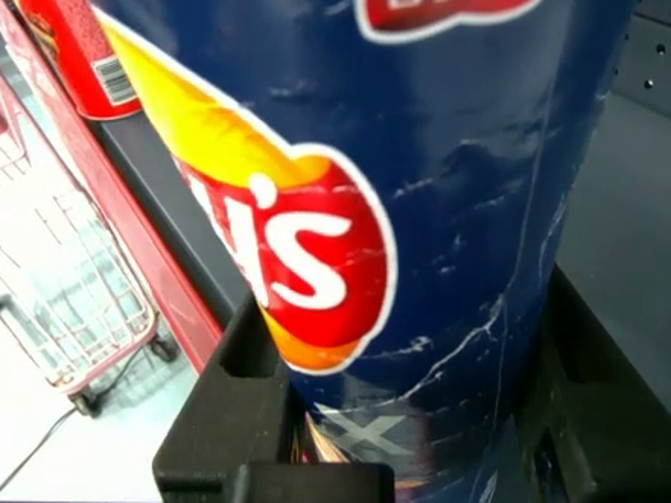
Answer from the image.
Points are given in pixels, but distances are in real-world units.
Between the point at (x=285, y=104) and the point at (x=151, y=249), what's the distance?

Approximately 27 cm.

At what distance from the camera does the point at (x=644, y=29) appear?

Approximately 29 cm.

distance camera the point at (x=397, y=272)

Approximately 6 cm.

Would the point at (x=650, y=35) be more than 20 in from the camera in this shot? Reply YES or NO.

NO.

